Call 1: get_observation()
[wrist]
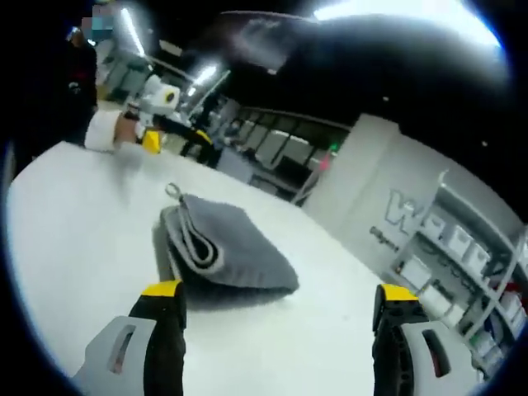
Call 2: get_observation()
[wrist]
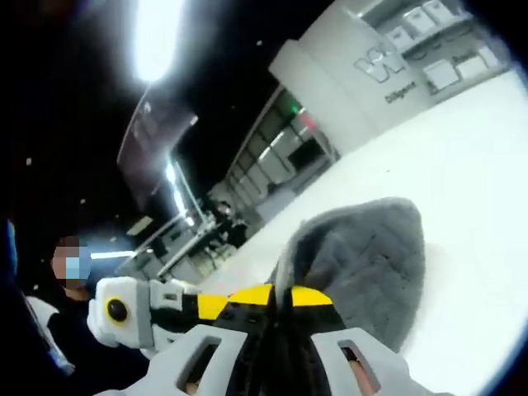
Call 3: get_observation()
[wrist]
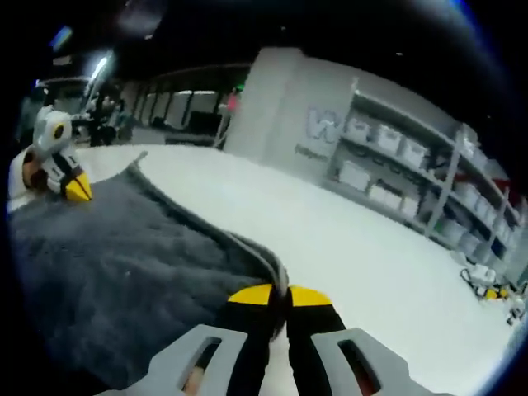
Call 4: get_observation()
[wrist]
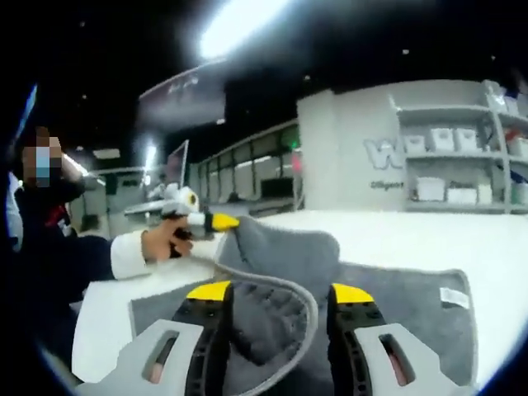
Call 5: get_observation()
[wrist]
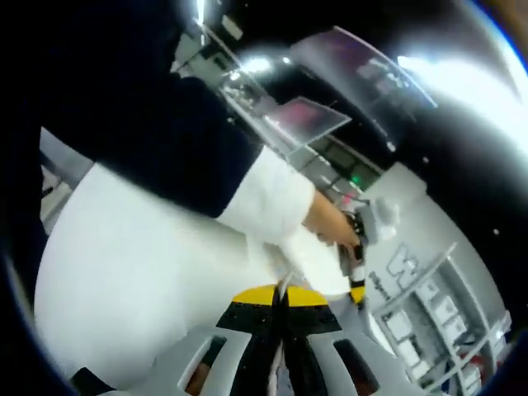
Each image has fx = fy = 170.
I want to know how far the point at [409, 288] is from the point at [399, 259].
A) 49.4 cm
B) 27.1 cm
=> A
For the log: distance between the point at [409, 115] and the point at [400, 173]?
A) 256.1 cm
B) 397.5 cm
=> A
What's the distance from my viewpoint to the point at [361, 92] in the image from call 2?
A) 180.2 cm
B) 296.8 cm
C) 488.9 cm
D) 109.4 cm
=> A
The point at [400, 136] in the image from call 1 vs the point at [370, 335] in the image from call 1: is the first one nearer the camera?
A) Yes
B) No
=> B
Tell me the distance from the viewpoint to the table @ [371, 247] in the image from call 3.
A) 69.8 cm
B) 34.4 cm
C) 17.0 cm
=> B
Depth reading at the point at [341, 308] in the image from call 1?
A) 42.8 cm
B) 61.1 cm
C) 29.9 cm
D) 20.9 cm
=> C
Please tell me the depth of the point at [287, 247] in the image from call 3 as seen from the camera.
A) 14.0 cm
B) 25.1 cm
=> B
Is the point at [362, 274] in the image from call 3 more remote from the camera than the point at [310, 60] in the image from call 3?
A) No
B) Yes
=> A
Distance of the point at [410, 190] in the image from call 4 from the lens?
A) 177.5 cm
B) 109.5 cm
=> A
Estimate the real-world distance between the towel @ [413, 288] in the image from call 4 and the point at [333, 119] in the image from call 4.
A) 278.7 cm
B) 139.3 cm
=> A
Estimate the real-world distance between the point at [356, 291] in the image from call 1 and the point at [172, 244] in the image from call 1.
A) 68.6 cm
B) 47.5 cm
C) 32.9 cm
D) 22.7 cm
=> B
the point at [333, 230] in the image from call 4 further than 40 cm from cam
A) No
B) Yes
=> B
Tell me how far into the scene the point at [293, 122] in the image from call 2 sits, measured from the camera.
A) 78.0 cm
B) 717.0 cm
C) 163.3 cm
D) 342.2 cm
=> D
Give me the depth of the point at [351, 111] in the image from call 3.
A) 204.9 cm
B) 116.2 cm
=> A
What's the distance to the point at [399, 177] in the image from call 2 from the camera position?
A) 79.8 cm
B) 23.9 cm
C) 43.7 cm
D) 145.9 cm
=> B
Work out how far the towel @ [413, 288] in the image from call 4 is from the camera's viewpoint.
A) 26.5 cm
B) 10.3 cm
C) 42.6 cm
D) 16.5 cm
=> D
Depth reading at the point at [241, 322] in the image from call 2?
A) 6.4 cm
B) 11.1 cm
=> A
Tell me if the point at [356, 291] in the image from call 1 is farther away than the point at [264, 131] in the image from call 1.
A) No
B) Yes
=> A
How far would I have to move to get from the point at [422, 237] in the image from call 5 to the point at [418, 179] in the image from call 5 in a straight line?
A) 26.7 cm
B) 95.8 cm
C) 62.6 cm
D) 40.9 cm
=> B
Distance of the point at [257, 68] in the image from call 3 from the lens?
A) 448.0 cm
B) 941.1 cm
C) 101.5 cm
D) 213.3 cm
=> D
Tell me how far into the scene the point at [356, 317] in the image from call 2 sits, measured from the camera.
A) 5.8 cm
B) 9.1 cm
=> B
